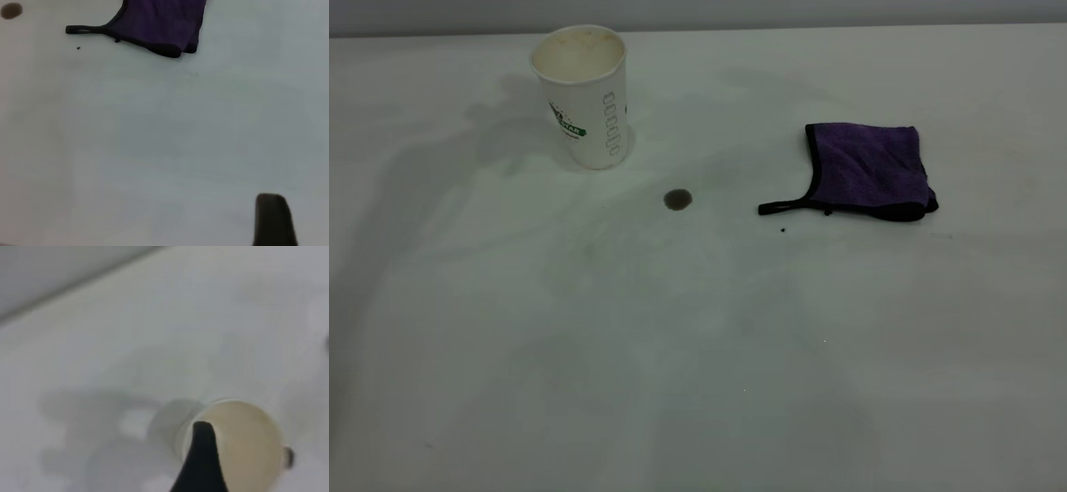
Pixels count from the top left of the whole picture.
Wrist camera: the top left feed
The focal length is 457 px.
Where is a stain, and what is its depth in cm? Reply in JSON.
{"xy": [10, 10], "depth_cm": 59.6}
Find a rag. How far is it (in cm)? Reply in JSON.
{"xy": [163, 9], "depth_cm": 59.6}
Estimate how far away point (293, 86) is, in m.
0.551
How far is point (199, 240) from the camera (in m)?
0.455
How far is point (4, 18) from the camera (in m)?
0.590
